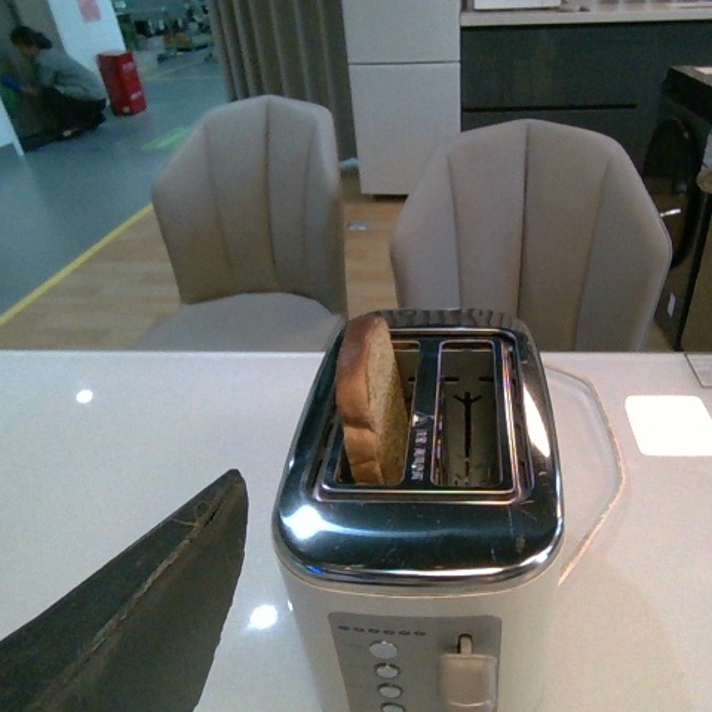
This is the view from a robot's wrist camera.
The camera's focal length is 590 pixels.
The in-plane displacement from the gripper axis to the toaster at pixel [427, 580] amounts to 0.01 m to the left and 0.15 m down.
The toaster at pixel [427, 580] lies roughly 0.18 m from the fingertips.
